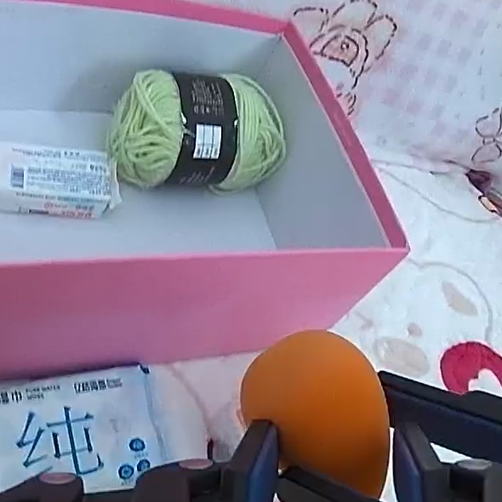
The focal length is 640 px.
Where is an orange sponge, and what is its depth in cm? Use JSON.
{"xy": [315, 415], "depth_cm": 15.0}
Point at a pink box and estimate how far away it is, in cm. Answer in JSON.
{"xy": [123, 309], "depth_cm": 29.1}
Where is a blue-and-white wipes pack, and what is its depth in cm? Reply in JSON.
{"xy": [47, 441], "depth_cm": 28.9}
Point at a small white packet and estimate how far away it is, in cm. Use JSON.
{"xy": [48, 183], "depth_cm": 36.2}
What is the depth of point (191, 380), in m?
0.37
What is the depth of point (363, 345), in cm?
45.7
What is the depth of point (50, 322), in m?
0.27
